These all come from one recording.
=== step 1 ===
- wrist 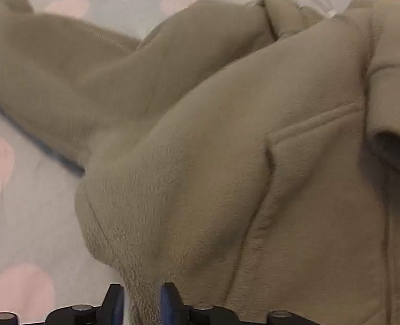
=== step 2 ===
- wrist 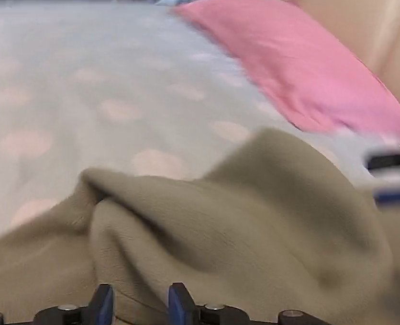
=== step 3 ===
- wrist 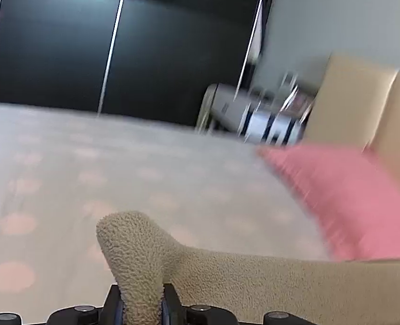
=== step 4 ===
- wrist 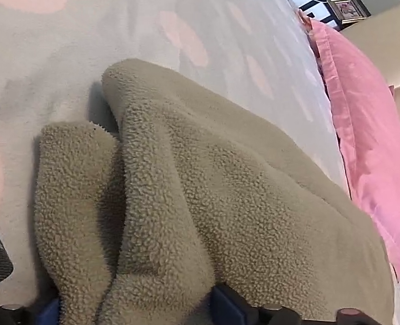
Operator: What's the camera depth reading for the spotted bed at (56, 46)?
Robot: About 19 centimetres.
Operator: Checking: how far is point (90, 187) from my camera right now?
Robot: I'd say 13 centimetres.
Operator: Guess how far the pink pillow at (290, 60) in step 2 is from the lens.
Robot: 83 centimetres.
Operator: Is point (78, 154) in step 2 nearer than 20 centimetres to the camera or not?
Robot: no
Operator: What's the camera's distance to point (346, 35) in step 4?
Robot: Roughly 151 centimetres from the viewpoint.
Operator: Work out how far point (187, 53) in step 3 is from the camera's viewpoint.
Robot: About 221 centimetres.
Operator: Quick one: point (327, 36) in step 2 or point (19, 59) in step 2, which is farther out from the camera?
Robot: Point (327, 36) in step 2, by depth.
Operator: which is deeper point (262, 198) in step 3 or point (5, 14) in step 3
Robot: Point (5, 14) in step 3 sits farther back.
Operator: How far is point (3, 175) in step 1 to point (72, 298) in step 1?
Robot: Best guess: 15 centimetres.
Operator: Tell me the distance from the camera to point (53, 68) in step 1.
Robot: Its depth is about 34 centimetres.
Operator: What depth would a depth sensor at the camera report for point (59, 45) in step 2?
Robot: About 74 centimetres from the camera.
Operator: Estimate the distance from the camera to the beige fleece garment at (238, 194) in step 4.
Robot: Depth: 16 centimetres.
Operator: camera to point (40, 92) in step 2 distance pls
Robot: Point (40, 92) in step 2 sits about 55 centimetres away.
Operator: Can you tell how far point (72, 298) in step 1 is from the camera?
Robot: It's roughly 28 centimetres from the lens.
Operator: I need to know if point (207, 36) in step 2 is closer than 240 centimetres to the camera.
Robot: yes
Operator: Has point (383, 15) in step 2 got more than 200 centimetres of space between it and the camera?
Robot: no
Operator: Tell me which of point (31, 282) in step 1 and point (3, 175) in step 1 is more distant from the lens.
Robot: My answer is point (3, 175) in step 1.
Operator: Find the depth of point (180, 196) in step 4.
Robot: Point (180, 196) in step 4 sits about 14 centimetres away.
